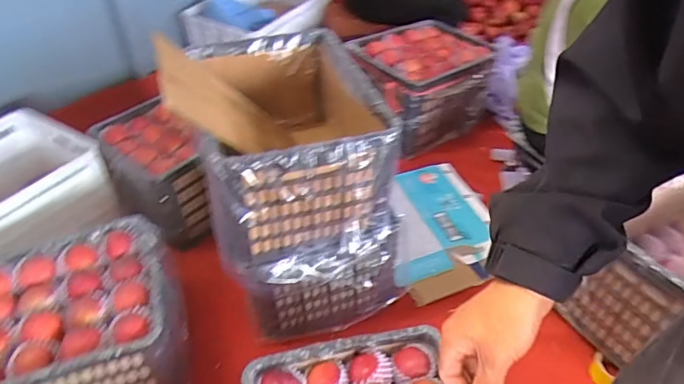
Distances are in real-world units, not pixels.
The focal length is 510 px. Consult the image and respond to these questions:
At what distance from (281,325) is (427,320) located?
392 millimetres

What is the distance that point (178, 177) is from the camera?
140.2 centimetres

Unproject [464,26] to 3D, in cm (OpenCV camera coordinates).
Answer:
(64.9, -87.5, 267.6)

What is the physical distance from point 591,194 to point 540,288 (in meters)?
0.084

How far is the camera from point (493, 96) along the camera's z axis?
2.162m

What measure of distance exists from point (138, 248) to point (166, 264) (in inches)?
3.44

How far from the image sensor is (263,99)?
1381mm

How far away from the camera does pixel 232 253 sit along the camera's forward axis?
108.3 cm

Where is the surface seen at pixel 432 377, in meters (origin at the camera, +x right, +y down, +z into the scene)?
(0.169, 0.348, 0.948)

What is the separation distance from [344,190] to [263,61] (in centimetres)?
46.4

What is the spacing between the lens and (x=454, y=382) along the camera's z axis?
1.506 ft

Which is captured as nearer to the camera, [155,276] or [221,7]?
[155,276]

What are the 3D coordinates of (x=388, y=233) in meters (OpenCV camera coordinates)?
(0.110, 0.097, 1.190)

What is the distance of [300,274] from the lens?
1.140 meters

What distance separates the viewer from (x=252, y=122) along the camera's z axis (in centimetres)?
134.0

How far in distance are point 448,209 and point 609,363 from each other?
0.638 meters

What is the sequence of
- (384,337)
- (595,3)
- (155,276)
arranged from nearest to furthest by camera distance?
(384,337) → (155,276) → (595,3)

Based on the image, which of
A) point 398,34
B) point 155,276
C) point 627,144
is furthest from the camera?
point 398,34

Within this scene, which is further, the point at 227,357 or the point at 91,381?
the point at 227,357

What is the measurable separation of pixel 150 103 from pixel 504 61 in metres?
1.463

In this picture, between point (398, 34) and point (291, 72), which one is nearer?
point (291, 72)

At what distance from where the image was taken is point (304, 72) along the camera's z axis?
4.560ft

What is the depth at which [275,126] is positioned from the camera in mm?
1428
